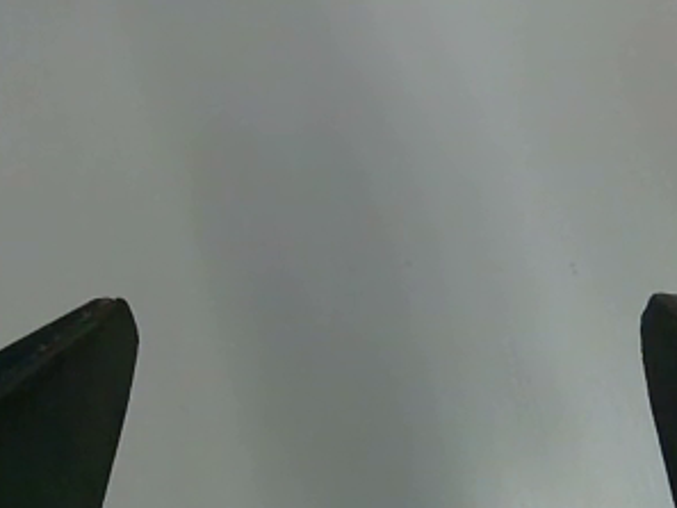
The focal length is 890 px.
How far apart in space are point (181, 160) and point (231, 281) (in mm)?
75

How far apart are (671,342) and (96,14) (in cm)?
45.9

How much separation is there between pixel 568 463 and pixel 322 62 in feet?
0.820

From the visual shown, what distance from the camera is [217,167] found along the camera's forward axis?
0.495 m

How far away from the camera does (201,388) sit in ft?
1.562

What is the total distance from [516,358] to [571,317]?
35mm

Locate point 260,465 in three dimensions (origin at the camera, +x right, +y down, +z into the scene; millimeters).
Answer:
(-39, 108, 465)

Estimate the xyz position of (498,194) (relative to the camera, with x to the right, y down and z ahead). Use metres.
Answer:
(0.085, -0.032, 0.468)

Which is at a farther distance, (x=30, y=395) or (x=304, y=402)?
(x=304, y=402)

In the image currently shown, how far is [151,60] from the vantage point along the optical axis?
1.677 feet

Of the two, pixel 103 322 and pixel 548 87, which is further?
pixel 548 87

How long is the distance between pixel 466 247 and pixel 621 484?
14.0cm

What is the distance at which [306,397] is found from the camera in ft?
1.531

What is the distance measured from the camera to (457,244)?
467 millimetres

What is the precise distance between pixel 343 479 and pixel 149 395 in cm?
11.2

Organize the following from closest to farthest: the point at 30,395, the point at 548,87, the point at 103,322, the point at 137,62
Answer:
the point at 30,395 < the point at 103,322 < the point at 548,87 < the point at 137,62

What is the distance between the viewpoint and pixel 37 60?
523mm

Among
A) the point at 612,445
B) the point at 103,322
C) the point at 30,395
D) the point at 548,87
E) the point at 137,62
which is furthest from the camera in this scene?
the point at 137,62

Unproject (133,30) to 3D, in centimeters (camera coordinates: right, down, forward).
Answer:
(-11.9, -13.0, 51.6)

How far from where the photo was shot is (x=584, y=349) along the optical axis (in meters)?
0.449

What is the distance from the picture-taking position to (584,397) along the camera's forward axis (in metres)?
0.445

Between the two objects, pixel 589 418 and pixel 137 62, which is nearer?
pixel 589 418

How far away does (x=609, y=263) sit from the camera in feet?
1.488
